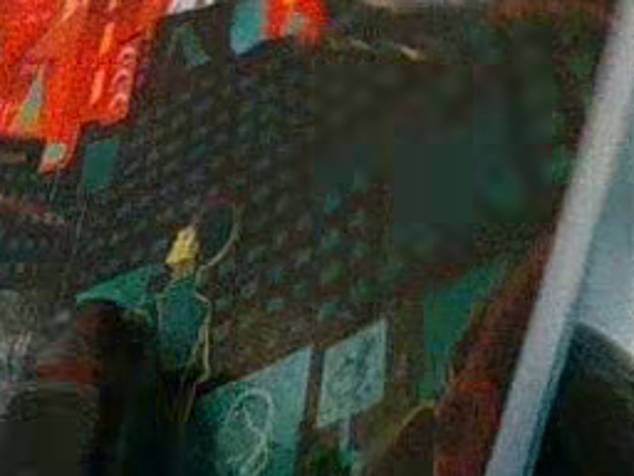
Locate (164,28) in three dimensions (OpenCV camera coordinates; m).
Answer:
(-0.021, -0.028, 0.139)

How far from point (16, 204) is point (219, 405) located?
55mm

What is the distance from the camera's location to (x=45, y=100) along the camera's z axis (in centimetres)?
14.7

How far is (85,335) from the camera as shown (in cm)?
9.0

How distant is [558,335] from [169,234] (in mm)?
51

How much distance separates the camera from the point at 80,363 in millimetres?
82

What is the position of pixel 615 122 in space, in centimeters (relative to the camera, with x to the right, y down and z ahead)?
(2.9, -1.1, 10.2)

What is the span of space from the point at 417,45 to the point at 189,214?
0.03 m

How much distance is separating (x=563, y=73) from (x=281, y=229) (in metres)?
0.03

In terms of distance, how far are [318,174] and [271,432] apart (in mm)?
30

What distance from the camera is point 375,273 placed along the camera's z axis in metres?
0.10

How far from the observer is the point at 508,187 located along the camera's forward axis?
97mm

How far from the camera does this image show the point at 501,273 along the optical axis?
0.09 meters

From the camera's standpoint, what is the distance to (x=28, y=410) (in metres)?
0.07

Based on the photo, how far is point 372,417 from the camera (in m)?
0.09

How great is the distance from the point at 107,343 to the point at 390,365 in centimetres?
2.5

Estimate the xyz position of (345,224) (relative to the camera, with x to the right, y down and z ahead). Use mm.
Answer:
(3, -1, 105)

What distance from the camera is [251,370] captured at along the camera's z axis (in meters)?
0.10
